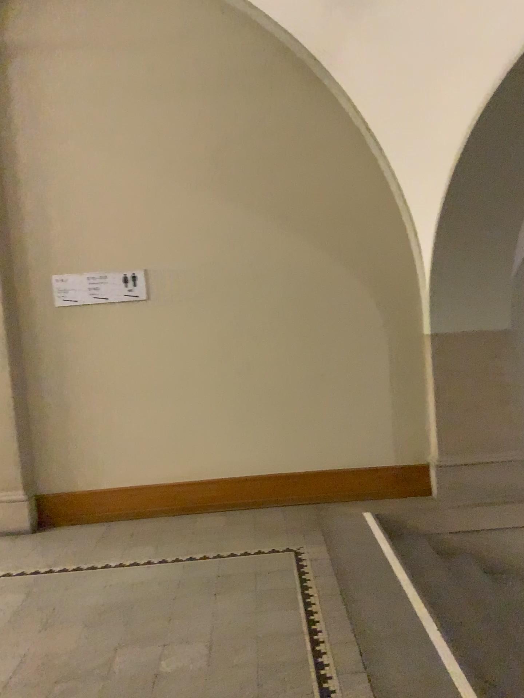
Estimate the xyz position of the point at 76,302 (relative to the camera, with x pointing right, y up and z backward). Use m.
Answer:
(-1.28, 0.27, -4.02)

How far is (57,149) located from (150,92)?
2.44 feet

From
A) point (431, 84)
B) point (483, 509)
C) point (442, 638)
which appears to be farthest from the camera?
point (483, 509)

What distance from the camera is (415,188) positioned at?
11.7 ft

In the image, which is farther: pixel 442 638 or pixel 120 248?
pixel 120 248

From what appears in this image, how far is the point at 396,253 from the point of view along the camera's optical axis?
401 centimetres

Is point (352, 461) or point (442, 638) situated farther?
point (352, 461)

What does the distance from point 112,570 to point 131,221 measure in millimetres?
2240

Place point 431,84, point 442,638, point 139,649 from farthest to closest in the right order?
point 431,84 → point 442,638 → point 139,649

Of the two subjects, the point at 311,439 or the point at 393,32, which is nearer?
the point at 393,32

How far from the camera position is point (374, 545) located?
10.7ft

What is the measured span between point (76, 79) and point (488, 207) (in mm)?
2827

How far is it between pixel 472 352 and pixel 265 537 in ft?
6.11

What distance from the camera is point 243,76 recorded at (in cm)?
394

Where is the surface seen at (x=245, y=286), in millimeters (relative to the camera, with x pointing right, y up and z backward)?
(-106, 384, -4035)

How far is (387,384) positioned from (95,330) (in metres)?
2.08

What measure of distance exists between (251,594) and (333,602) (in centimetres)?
42

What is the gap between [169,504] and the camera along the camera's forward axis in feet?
13.3

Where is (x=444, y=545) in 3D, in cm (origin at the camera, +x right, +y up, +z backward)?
(122, -135, -383)

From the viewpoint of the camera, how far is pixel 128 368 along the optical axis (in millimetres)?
4059

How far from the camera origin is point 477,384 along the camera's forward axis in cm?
396

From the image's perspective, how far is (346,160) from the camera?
3.98 metres

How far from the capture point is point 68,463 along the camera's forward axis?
4.10 metres
